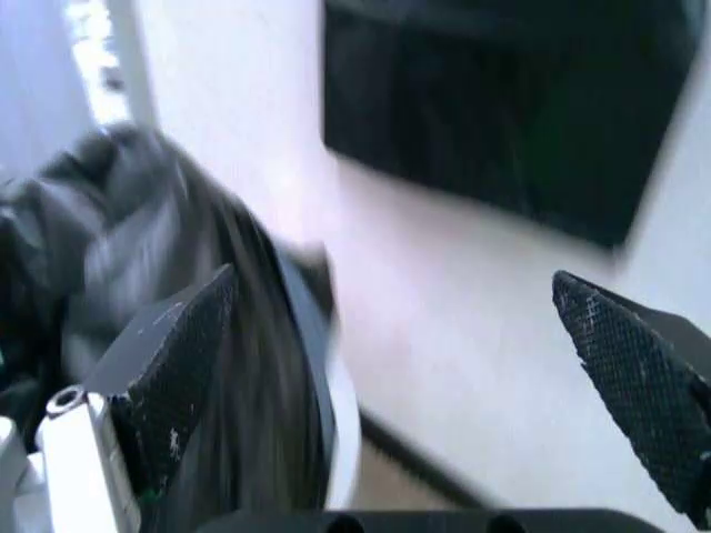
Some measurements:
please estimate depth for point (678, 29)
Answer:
23.4 cm
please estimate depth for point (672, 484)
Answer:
7.7 cm
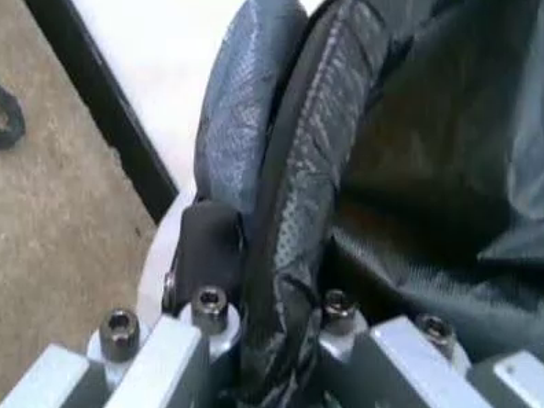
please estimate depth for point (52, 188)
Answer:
44.4 cm
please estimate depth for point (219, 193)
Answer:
11.6 cm
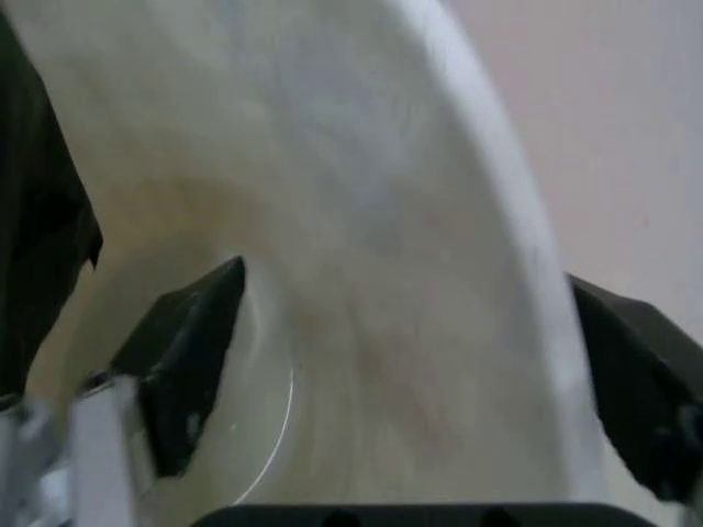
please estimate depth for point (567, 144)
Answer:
26.8 cm
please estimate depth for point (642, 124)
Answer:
22.2 cm
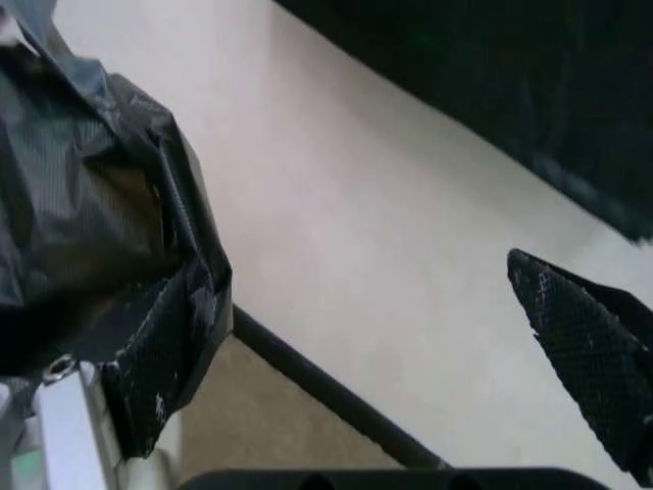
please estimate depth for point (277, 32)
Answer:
30.5 cm
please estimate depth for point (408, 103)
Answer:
29.4 cm
